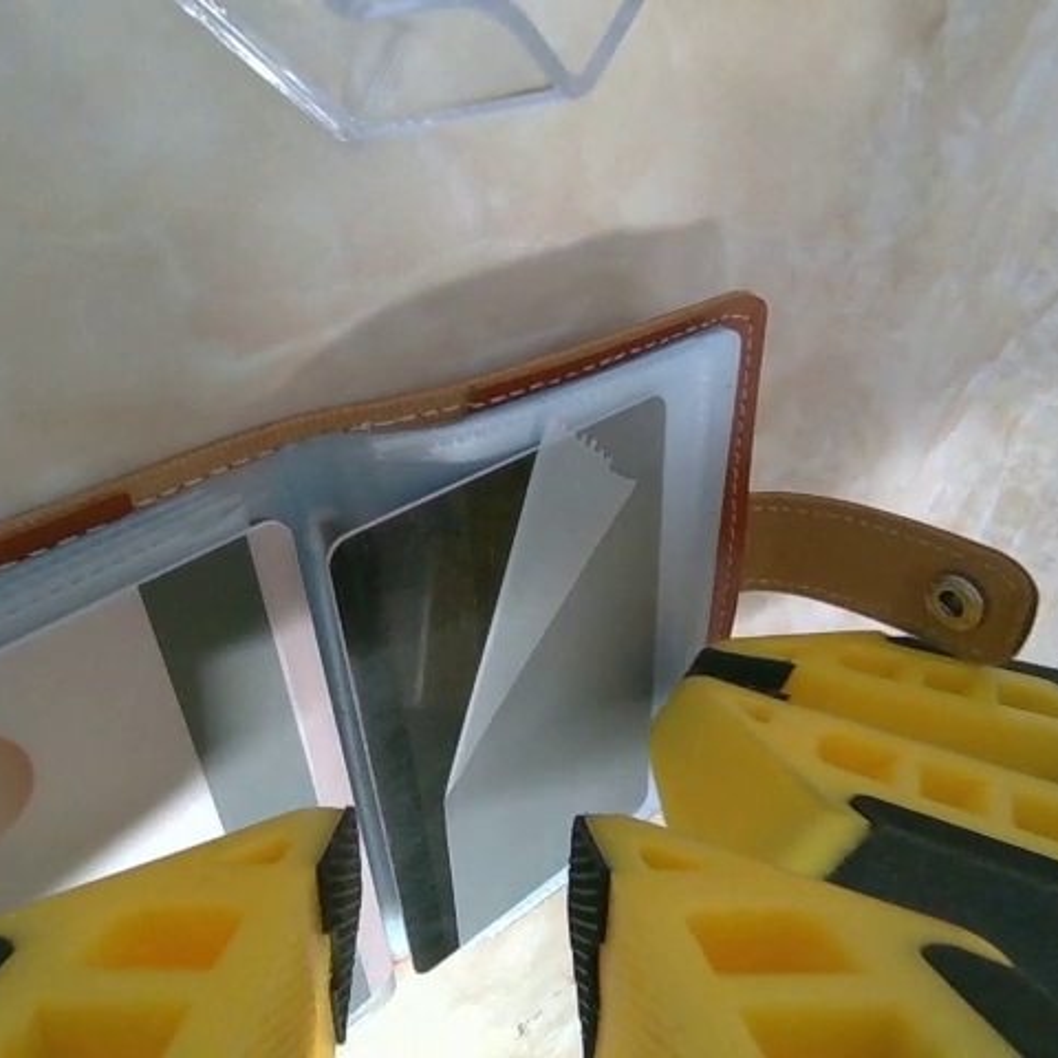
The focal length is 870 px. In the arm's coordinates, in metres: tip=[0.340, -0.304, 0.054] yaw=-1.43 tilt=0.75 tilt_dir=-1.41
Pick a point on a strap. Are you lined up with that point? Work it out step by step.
Strap: pixel (918, 578)
Going straight down, the gripper lands at: (332, 744)
Error right in the picture ≈ 0.094 m
Error up in the picture ≈ 0.004 m
Picture right, in the arm's axes = (cos(yaw), sin(yaw)) = (cos(-1.43), sin(-1.43)) = (0.140, -0.990)
Picture up, in the arm's axes = (-sin(yaw), cos(yaw)) = (0.990, 0.140)
Move = error right × picture right + error up × picture up = 0.094 × (0.140, -0.990) + 0.004 × (0.990, 0.140) = (0.017, -0.092) m
New position = tip + move = (0.340, -0.304) + (0.017, -0.092) = (0.357, -0.396) m
Length of the move = √(0.017² + (-0.092)²) = 0.094 m
Lined up (within 0.02 m)? 0.094 ≥ 0.02, so no
